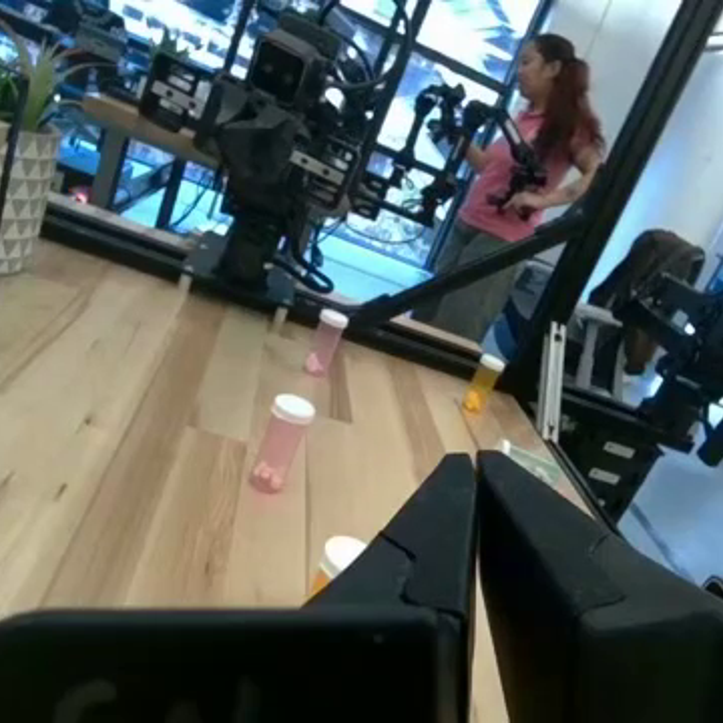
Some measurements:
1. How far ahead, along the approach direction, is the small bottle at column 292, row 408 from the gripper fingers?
280 mm
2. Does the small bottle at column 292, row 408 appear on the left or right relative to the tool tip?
left
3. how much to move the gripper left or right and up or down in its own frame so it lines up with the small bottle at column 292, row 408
left: 87 mm and down: 109 mm
